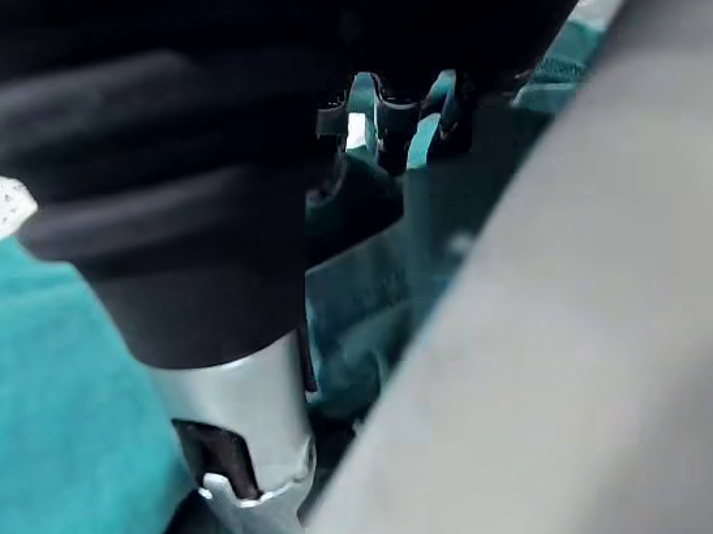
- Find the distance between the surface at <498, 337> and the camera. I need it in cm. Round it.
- about 7cm
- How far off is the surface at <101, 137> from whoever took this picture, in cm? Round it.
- about 4cm
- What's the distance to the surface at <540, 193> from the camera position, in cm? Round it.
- about 8cm
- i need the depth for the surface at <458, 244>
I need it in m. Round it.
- about 0.13m
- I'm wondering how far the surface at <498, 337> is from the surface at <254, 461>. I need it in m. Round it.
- about 0.05m
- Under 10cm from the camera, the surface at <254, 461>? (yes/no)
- yes
